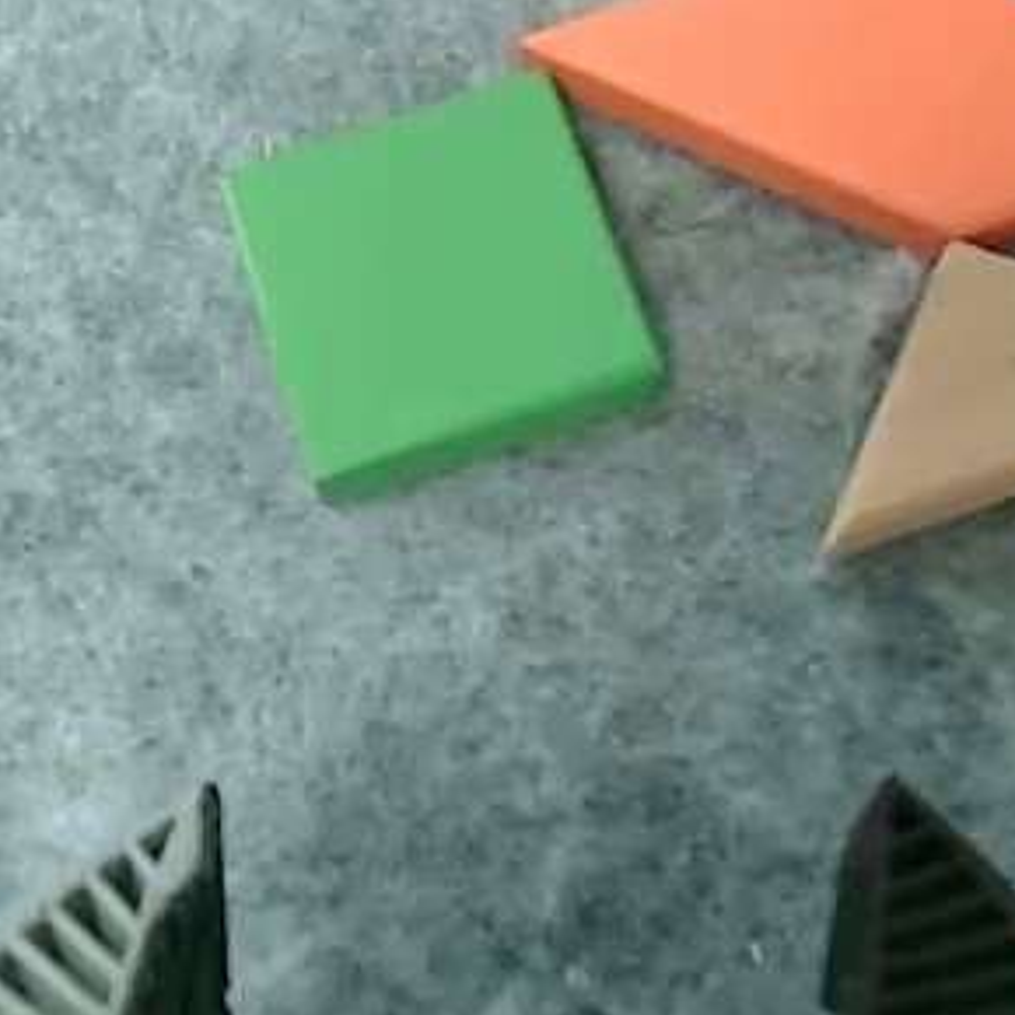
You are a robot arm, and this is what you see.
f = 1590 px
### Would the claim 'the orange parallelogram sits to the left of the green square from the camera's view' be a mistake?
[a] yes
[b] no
a

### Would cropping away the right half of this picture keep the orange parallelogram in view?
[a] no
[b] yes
a

